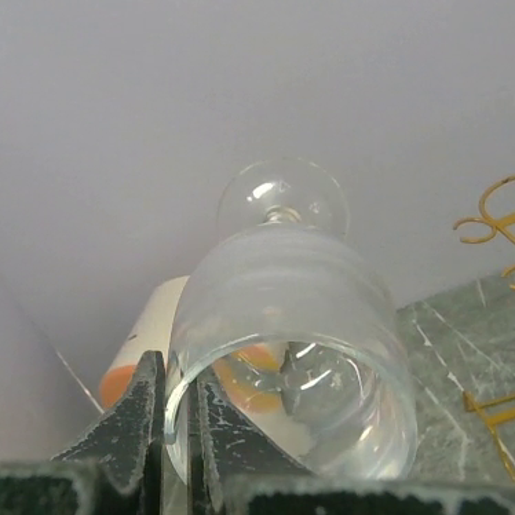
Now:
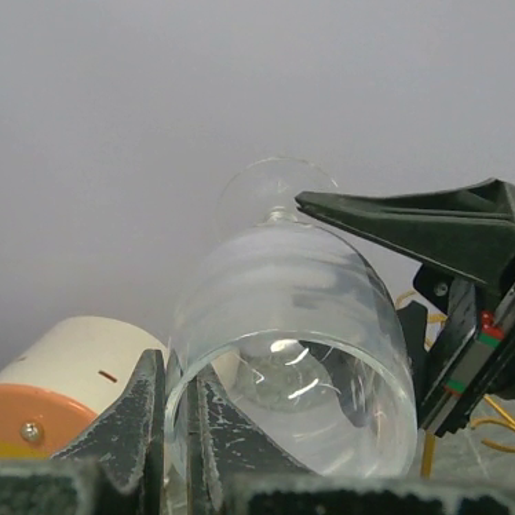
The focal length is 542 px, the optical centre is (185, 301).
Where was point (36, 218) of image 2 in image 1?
[106, 203]
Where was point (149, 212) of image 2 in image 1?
[208, 164]
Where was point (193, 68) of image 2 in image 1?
[209, 9]
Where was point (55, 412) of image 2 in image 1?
hidden
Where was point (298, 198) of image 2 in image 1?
moved
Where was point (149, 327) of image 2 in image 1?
hidden
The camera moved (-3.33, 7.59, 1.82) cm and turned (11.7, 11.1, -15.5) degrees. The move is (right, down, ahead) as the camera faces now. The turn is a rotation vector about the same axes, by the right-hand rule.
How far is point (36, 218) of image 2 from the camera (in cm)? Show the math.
In image 1: (106, 203)
Lens distortion: small
Corrected for the turn = (106, 203) rotated by (-11.7, -11.1, 15.5) degrees = (13, 280)
Disparity in y = 280 - 218 = 62 px
Pixels from centre = 280 - 301 = -21 px
Depth = (focal length · move down - pixels from centre · move ahead) / disparity = (542 · 7.59 - (-21) · 1.82) / 62 = (4113.78 - (-38.22)) / 62 = 4152 / 62 = 67.0 cm
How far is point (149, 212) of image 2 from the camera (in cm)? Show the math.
In image 1: (208, 164)
Lens distortion: small
Corrected for the turn = (208, 164) rotated by (-11.7, -11.1, 15.5) degrees = (125, 273)
Disparity in y = 273 - 212 = 61 px
Pixels from centre = 273 - 301 = -28 px
Depth = (focal length · move down - pixels from centre · move ahead) / disparity = (542 · 7.59 - (-28) · 1.82) / 61 = (4113.78 - (-50.96)) / 61 = 4164.74 / 61 = 68.3 cm
